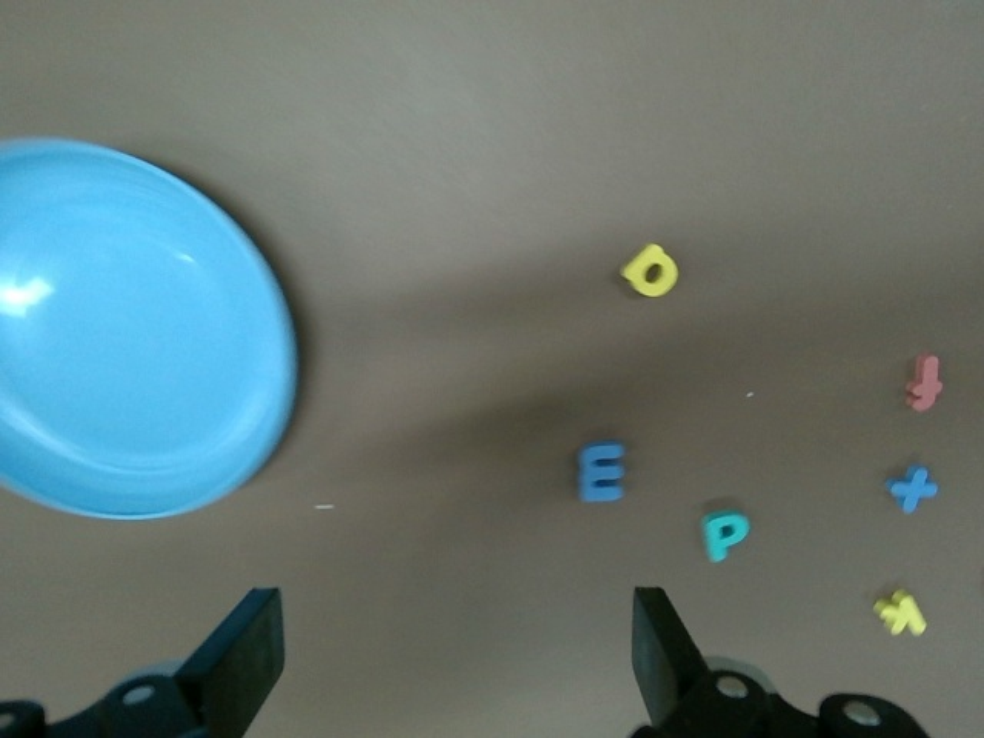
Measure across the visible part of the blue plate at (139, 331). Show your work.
Real size ~ 19.3 cm
Edges: (149, 163), (149, 518)
Apparent size = 518 - 163 = 355 px
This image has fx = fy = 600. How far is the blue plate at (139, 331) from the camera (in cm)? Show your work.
Distance from the camera = focal length * real size / apparent size = 600 * 19.3 / 355 = 32.6 cm
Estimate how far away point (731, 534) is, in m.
0.373
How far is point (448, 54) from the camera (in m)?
0.296
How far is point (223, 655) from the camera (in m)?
0.118
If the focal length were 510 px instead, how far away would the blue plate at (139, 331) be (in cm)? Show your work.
Distance from the camera = focal length * real size / apparent size = 510 * 19.3 / 355 = 27.7 cm
